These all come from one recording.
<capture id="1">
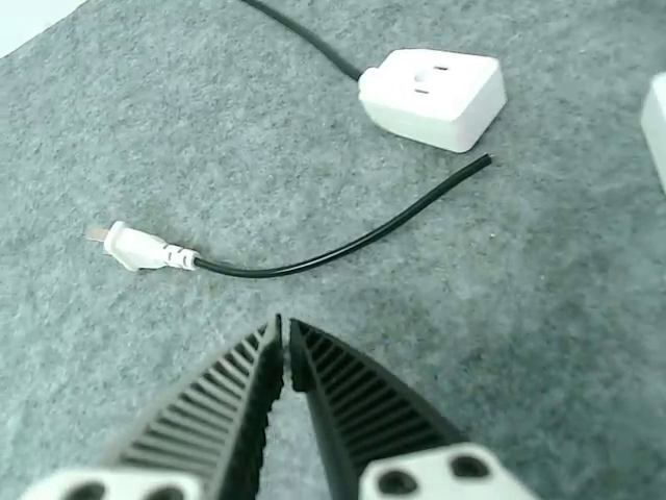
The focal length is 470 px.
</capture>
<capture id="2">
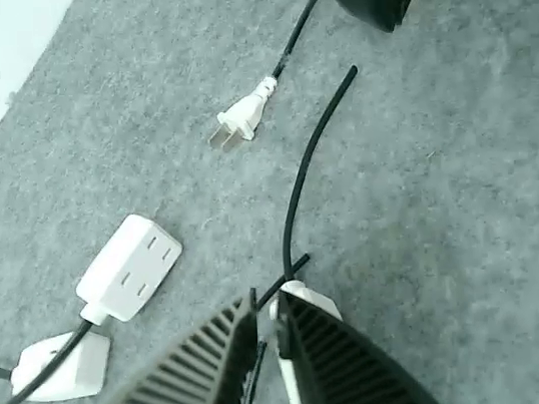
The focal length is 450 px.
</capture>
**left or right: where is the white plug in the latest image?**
left

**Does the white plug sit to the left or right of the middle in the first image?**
right

